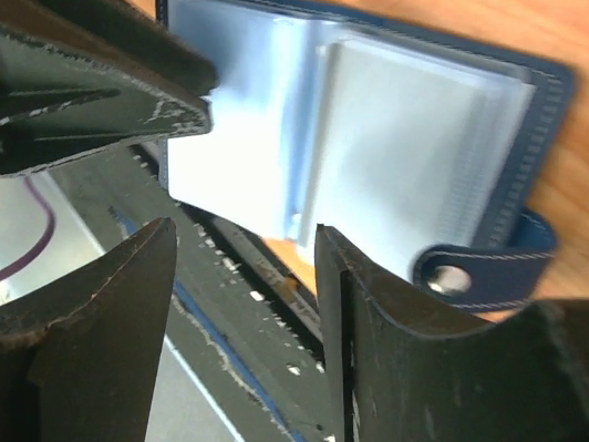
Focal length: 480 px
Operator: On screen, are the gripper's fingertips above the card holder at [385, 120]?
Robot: No.
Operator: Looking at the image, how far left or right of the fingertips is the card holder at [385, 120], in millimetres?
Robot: That's 46 millimetres to the right.
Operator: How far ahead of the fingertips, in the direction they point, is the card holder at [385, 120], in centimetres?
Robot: The card holder at [385, 120]: 3.0 centimetres.
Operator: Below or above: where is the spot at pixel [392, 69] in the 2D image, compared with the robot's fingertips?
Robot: The spot at pixel [392, 69] appears above the robot's fingertips in the 2D image.
